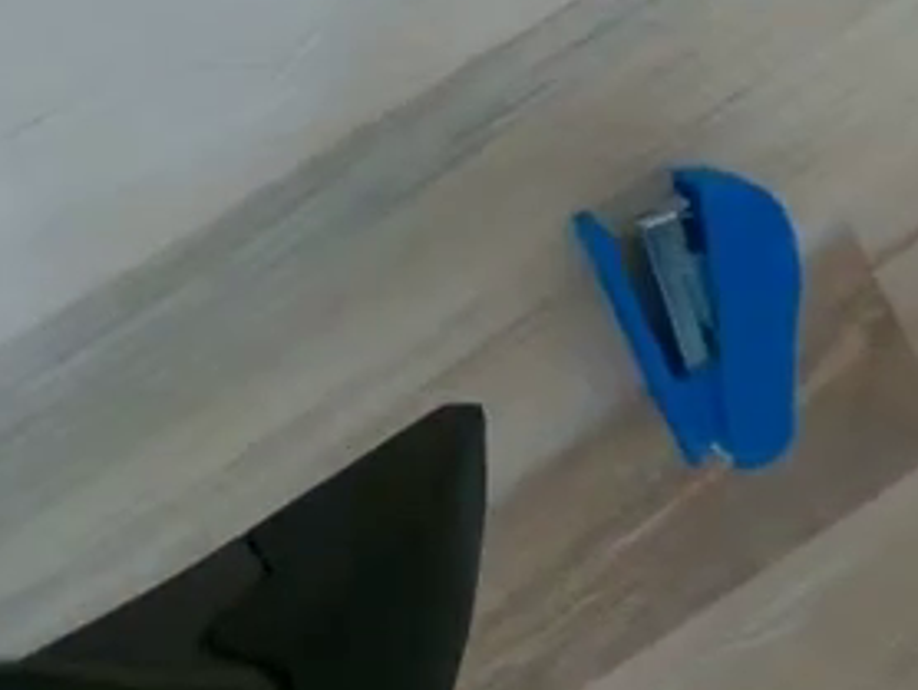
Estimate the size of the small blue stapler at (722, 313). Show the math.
Physical size ≈ 3.6 cm
Edge pixels: (672, 203), (785, 450)
Apparent size = √((785 − 672)² + (450 − 203)²) = 272 px
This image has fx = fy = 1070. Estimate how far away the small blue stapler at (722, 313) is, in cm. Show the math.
Depth = focal length × physical size ÷ apparent size = 1070 × 3.6 ÷ 272 = 14.2 cm
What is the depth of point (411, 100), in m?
0.140
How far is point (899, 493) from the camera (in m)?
0.166
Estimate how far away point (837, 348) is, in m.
0.159
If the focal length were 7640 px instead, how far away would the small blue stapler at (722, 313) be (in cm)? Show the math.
Depth = focal length × physical size ÷ apparent size = 7640 × 3.6 ÷ 272 = 101.1 cm
